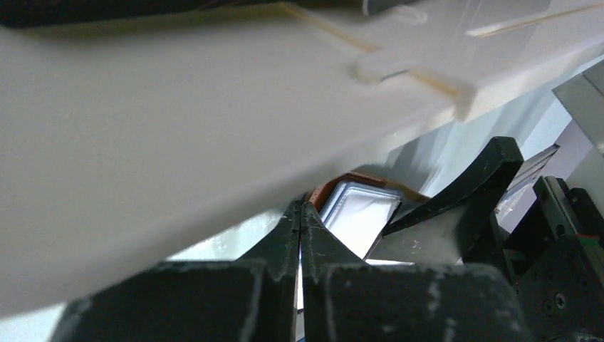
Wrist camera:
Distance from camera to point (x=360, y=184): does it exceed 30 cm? no
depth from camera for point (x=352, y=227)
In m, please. 0.182 m
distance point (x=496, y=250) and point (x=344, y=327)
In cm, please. 17.8 cm
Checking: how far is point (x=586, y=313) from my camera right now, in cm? 10.5 cm
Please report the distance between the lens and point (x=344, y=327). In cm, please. 3.0 cm
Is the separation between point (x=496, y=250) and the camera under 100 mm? no
